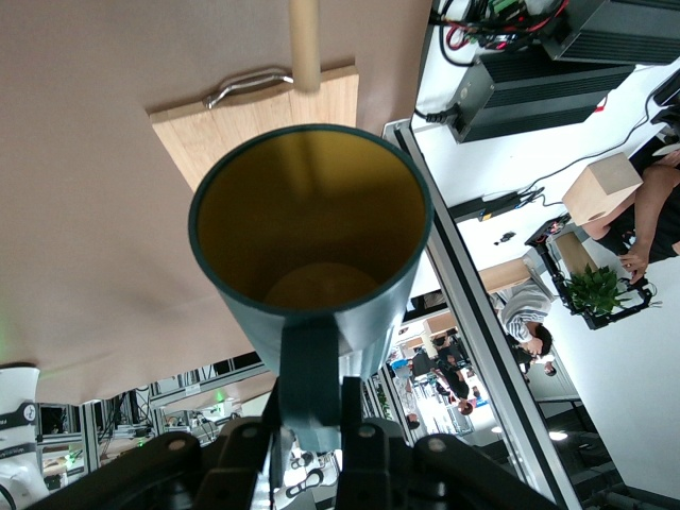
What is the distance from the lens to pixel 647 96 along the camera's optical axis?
80.0 centimetres

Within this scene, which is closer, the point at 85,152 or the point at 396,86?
the point at 85,152

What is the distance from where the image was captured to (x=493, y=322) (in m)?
0.508

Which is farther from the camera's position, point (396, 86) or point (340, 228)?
point (396, 86)

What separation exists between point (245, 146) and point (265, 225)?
0.145 ft

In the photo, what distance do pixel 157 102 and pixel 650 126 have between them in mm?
1044

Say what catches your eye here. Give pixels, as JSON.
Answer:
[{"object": "rack", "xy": [305, 44]}]

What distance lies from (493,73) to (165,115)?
40.6 cm

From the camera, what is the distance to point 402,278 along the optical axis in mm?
124

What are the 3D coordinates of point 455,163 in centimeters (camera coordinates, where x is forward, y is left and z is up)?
(79.5, -21.6, 18.7)

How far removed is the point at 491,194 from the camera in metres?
1.014

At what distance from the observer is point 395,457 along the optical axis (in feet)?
0.371

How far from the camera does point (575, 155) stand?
3.146 feet

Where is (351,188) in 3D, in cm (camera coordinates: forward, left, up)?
(18.1, -0.3, 3.1)

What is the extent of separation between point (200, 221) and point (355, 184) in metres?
0.069

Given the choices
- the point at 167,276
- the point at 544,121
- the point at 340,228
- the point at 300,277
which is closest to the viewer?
the point at 340,228

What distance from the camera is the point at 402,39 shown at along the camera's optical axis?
0.469m

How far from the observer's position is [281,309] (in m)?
0.120
